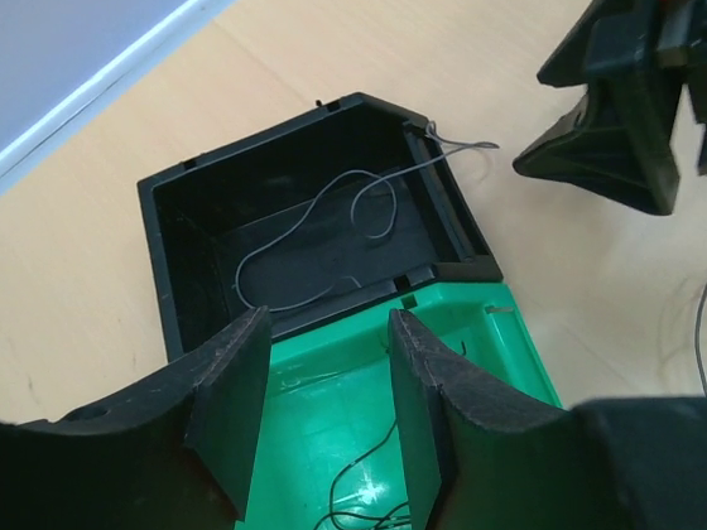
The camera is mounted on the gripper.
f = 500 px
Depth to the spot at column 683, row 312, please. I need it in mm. 287 millimeters
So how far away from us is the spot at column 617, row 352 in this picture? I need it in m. 0.286 meters
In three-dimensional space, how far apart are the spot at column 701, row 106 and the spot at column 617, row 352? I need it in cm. 16.1 centimeters
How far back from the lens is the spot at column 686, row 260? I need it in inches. 11.6 inches
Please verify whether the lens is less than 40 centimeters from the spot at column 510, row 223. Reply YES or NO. YES
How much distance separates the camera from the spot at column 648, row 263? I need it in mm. 299 millimeters
